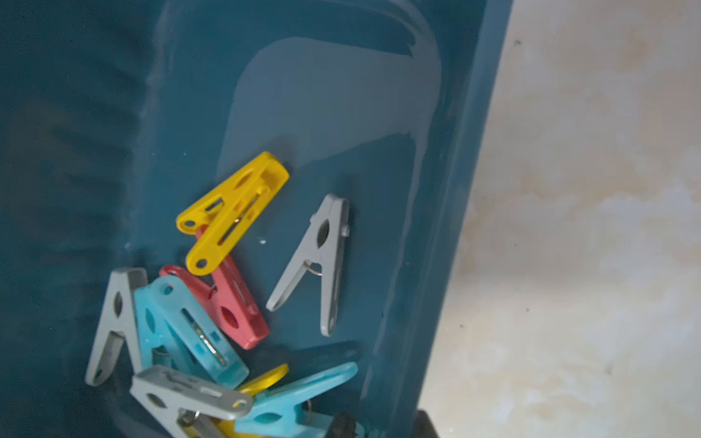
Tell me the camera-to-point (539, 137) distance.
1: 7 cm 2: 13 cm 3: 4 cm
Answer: 2
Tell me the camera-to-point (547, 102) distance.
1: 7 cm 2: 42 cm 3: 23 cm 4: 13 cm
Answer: 4
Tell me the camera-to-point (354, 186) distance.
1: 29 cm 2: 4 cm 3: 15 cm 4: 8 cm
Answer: 3
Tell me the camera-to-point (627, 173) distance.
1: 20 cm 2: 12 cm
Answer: 2
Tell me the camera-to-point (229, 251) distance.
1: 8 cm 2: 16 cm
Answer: 2
